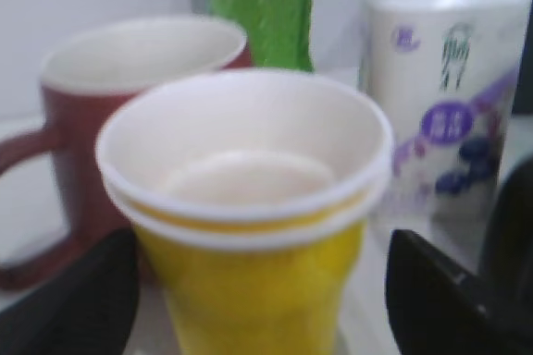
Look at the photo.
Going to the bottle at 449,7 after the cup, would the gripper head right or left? Right
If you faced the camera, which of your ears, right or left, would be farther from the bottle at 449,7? Right
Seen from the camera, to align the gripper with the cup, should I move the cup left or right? Right
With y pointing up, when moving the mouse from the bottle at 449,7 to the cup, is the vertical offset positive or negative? Negative
